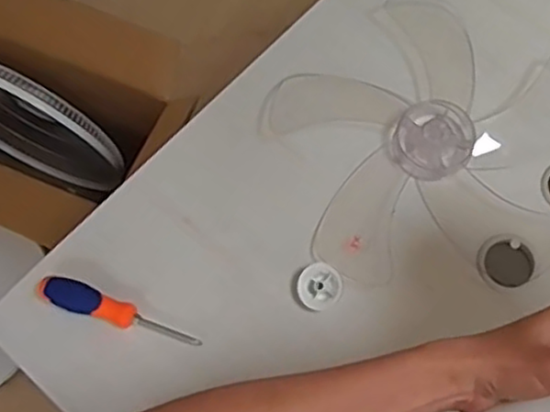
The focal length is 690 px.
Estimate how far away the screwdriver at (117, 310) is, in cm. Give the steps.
Edge pixels: (37, 285), (200, 340)
Physical size parallel to the image plane ≈ 18.6 cm
Size in the image = sqrt((200 - 37)^2 + (340 - 285)^2) = 172 px
Depth = focal length * physical size / size in the image = 690 * 18.6 / 172 = 74.6 cm
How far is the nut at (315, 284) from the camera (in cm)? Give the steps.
Edge pixels: (318, 261), (318, 312)
Physical size parallel to the image plane ≈ 5.5 cm
Size in the image = 312 - 261 = 51 px
Depth = focal length * physical size / size in the image = 690 * 5.5 / 51 = 74.4 cm
